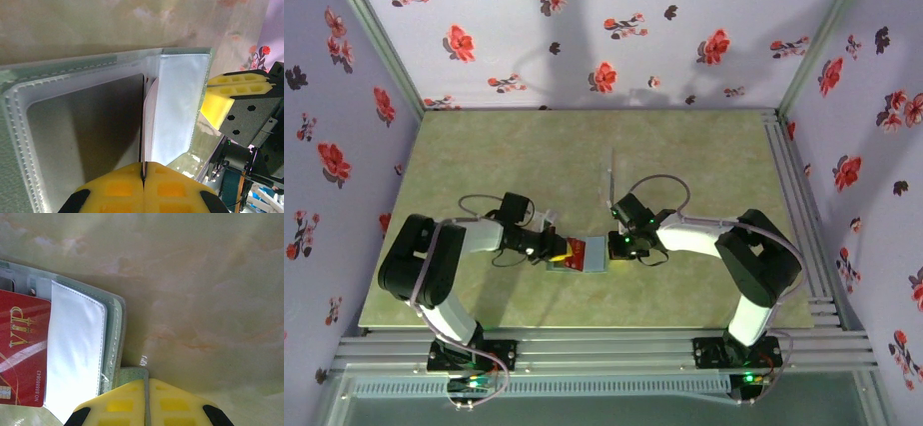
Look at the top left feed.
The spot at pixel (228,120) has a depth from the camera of 0.154 metres.
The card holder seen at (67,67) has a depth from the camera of 0.063 metres.
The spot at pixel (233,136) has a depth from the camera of 0.163 metres.
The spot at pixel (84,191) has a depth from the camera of 0.061 metres.
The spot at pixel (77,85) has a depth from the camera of 0.069 metres.
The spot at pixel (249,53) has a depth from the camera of 0.441 metres.
